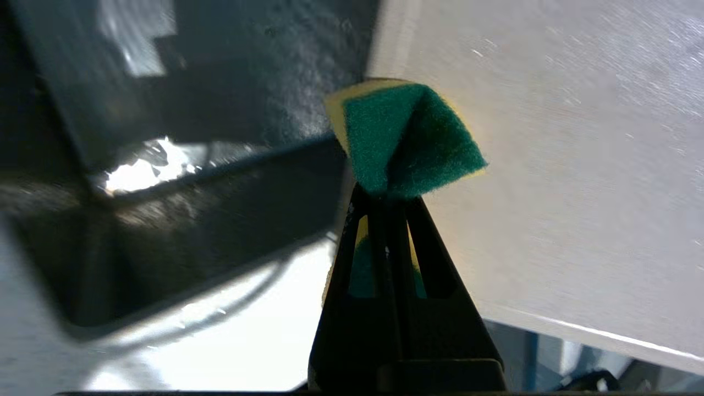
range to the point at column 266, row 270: 23.8 centimetres
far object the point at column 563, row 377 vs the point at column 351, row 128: the point at column 563, row 377
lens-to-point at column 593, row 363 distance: 60.6 centimetres
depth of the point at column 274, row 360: 25.5 centimetres
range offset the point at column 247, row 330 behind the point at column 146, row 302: 3.2 centimetres
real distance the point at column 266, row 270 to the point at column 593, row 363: 64.2 centimetres
